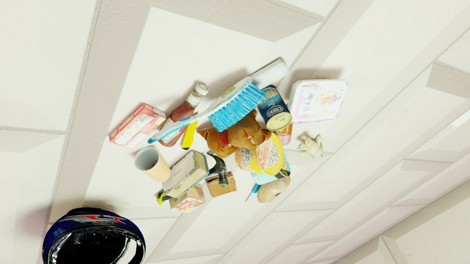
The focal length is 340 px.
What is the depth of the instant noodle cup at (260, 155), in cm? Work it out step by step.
Endpoints: (234, 154), (284, 154)
Physical size ≈ 15.8 cm
Apparent size = 284 − 234 = 50 px
Distance = focal length × physical size ÷ apparent size = 340 × 15.8 ÷ 50 = 107.4 cm
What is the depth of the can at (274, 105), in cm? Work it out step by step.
Endpoints: (263, 89), (284, 127)
Physical size ≈ 12.2 cm
Apparent size = √((284 − 263)² + (127 − 89)²) = 43 px
Distance = focal length × physical size ÷ apparent size = 340 × 12.2 ÷ 43 = 96.5 cm
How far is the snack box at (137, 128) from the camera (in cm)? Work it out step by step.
Endpoints: (118, 144), (156, 108)
Physical size ≈ 14.3 cm
Apparent size = √((156 − 118)² + (144 − 108)²) = 52 px
Distance = focal length × physical size ÷ apparent size = 340 × 14.3 ÷ 52 = 93.5 cm
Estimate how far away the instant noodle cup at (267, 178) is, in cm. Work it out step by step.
Endpoints: (254, 181), (289, 163)
Physical size ≈ 14.5 cm
Apparent size = √((289 − 254)² + (181 − 163)²) = 39 px
Distance = focal length × physical size ÷ apparent size = 340 × 14.5 ÷ 39 = 126.4 cm
